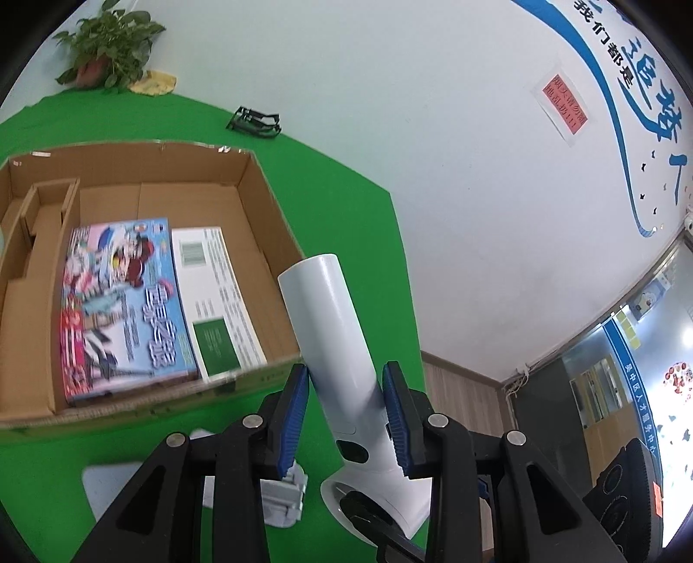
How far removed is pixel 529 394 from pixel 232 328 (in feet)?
7.502

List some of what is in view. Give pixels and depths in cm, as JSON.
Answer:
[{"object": "white leaflet", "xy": [217, 299], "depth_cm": 21.7}, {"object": "slim handle", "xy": [334, 321], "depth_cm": 11.1}, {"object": "comic book", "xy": [117, 299], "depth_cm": 16.2}, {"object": "grey block", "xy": [282, 498], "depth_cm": 16.2}]

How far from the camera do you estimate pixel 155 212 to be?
10.58 inches

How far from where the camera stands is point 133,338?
0.157 m

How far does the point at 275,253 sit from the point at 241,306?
86 millimetres

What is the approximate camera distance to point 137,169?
0.251m

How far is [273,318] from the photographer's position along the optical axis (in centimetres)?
28.5

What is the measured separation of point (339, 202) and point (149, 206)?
0.406 m

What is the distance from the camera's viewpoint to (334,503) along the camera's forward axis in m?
0.109

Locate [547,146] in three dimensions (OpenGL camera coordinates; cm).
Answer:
(72.0, 55.2, -62.6)

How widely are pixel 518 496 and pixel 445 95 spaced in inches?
35.06

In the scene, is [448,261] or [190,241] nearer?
[190,241]

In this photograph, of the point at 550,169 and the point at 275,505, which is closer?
the point at 275,505

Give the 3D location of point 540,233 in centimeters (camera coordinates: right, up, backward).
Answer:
(83.7, 29.0, -89.7)

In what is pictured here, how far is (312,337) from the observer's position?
0.368 feet

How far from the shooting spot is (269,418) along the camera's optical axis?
0.258 ft

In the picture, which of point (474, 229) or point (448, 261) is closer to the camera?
point (474, 229)

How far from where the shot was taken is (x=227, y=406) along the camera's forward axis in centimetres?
20.5
